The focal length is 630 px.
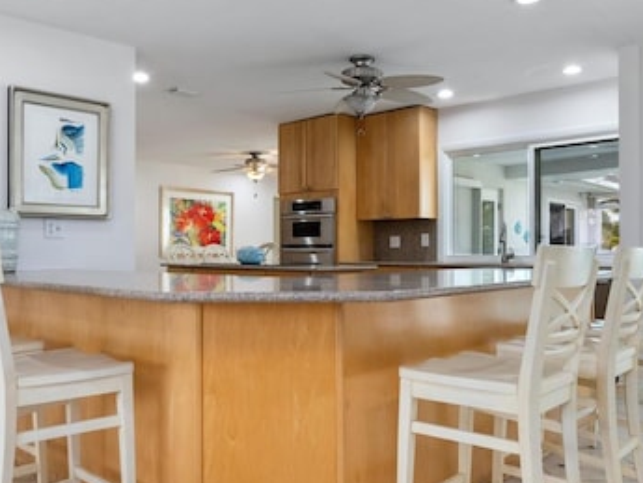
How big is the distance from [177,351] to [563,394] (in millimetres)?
1210

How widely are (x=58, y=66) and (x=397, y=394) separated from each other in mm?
2924

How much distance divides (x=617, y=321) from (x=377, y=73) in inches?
106

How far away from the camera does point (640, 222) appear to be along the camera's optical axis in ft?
14.7

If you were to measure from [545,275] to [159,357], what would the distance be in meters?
1.23

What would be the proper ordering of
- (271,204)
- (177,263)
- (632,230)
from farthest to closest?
(271,204), (177,263), (632,230)

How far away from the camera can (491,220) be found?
6344mm

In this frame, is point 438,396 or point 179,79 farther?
point 179,79

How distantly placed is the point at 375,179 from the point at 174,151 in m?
3.35

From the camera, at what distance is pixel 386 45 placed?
431 cm

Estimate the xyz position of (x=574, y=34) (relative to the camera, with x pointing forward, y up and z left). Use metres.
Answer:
(4.23, 1.34, -1.62)

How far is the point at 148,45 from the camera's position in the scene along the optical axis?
13.6 ft

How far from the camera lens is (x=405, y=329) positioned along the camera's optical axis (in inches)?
89.1

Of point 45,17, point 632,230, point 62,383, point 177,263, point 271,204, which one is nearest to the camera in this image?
point 62,383

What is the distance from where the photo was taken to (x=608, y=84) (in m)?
5.44

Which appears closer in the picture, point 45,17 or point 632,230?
point 45,17

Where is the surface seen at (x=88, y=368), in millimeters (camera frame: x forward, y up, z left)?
(1929, -402, 741)

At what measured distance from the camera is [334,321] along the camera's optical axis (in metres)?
1.98

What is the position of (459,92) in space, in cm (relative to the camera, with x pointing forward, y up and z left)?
(566, 131, -119)

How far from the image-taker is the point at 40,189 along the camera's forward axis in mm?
3625

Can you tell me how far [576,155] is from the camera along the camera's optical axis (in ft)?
19.2

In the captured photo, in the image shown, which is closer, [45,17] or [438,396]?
[438,396]

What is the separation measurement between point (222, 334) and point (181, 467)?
1.50ft
